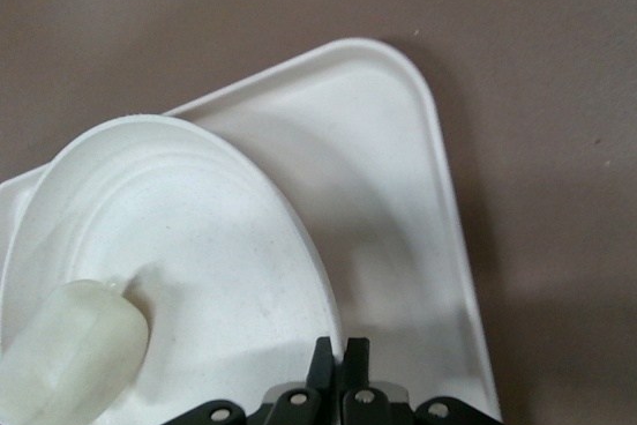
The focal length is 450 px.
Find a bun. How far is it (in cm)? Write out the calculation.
Position in the image: (69, 366)
Endpoints: (23, 329), (113, 401)
Apparent size = √((113 − 23)² + (401 − 329)²) = 115 px
Actual size ≈ 5.4 cm
Depth = focal length × actual size ÷ apparent size = 450 × 5.4 ÷ 115 = 21.1 cm
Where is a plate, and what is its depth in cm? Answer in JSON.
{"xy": [186, 232], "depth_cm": 20.7}
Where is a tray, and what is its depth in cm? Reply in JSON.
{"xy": [392, 199], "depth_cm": 17.4}
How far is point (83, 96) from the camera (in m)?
0.26
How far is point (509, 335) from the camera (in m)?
0.16
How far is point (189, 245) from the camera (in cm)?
20.8
